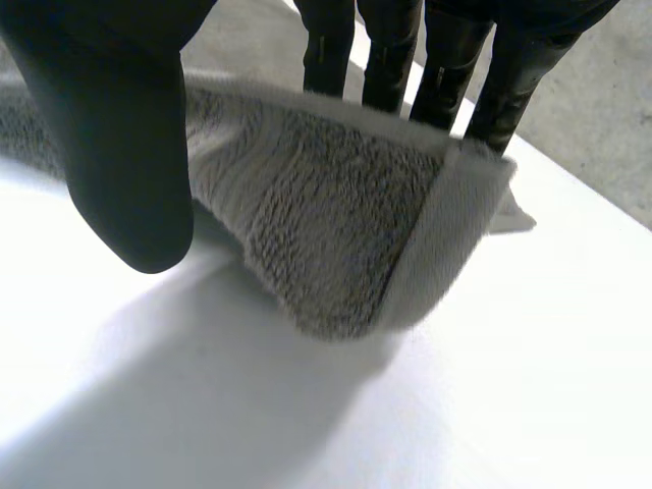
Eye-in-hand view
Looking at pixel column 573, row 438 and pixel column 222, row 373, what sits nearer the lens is pixel column 222, row 373.
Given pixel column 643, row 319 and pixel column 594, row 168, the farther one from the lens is pixel column 594, row 168.
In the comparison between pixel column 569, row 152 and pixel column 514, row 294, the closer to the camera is pixel column 514, row 294.
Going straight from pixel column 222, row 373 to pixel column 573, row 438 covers 23.6 cm.
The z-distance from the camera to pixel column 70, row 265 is 21.4 cm.
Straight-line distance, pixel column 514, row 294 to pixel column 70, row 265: 32.4 cm.
